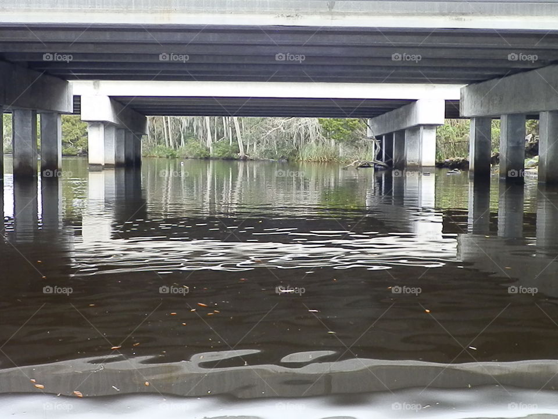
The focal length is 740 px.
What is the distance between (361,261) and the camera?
31.9ft

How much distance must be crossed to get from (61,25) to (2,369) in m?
15.7

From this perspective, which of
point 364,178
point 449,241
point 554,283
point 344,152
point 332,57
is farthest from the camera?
point 344,152

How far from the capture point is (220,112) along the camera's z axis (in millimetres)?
51125

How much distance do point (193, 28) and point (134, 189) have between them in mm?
7633

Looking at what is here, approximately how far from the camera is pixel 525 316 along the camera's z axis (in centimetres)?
682

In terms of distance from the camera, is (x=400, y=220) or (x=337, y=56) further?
(x=337, y=56)

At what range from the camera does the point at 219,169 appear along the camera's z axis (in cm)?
4922

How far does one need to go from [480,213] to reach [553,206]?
302 cm

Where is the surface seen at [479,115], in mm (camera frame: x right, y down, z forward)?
(9065, -4237, 33500)

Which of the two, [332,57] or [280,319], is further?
[332,57]

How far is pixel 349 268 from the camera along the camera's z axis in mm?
9156

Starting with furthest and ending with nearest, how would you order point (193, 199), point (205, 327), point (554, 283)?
point (193, 199) → point (554, 283) → point (205, 327)

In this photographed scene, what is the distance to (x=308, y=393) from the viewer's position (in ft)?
16.0

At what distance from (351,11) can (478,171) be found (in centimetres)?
2000

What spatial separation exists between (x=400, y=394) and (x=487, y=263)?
17.2 feet

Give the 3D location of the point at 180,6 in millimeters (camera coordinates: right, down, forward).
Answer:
(-2526, -5209, 19031)

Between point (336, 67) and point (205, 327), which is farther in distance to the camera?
point (336, 67)

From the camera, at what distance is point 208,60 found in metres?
24.9

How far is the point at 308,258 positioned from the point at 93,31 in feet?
43.4

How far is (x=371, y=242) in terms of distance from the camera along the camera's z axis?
11.5 meters

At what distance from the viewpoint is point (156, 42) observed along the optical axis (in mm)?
21094

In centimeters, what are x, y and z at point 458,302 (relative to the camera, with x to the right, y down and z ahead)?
(178, 93, 736)
